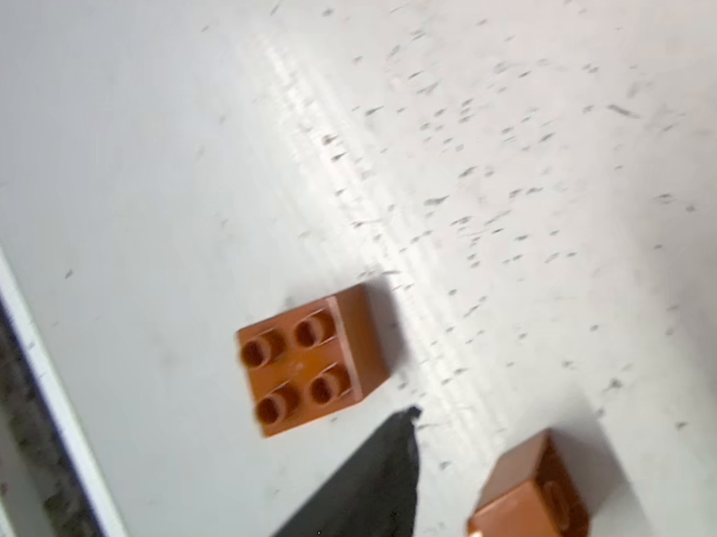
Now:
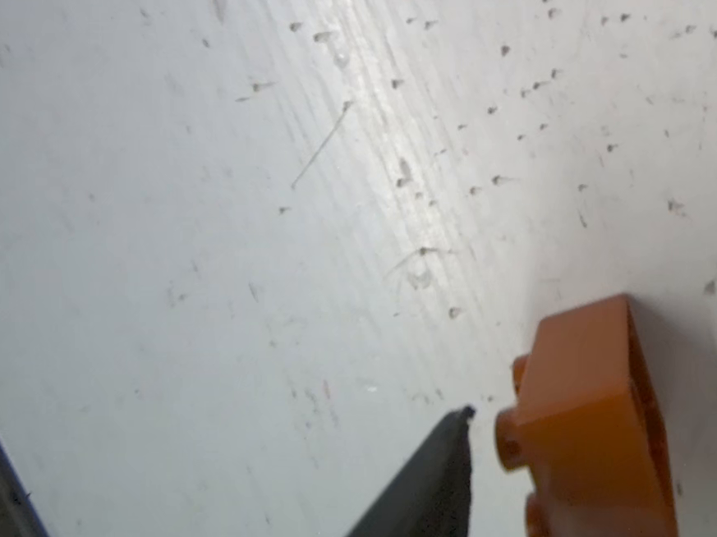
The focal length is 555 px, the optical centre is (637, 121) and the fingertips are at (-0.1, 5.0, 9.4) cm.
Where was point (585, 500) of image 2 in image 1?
out of view
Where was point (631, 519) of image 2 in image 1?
out of view
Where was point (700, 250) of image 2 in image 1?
[589, 388]
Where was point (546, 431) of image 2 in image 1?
[498, 523]
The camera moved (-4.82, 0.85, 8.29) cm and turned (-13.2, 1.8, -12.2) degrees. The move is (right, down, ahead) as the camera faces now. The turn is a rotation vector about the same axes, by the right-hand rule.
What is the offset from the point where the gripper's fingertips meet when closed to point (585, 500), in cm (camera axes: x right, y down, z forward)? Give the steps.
In image 1: out of view, so can't triangulate
Depth ≈ 9.0 cm
Right of the camera ≈ -0.9 cm
Down from the camera ≈ 5.7 cm
From the fingertips = (right, down, depth) - fingertips = (-0.9, 5.7, 9.0) - (-0.1, 5.0, 9.4) = (-0.8, 0.7, -0.4) cm
If I closed now, would that point be between the fingertips? yes
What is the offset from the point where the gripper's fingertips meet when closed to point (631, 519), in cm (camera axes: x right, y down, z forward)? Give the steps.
In image 1: out of view, so can't triangulate
Depth ≈ 9.0 cm
Right of the camera ≈ -0.1 cm
Down from the camera ≈ 6.1 cm
From the fingertips = (right, down, depth) - fingertips = (-0.1, 6.1, 9.0) - (-0.1, 5.0, 9.4) = (0.0, 1.1, -0.4) cm
If I closed now, would that point be between the fingertips? yes
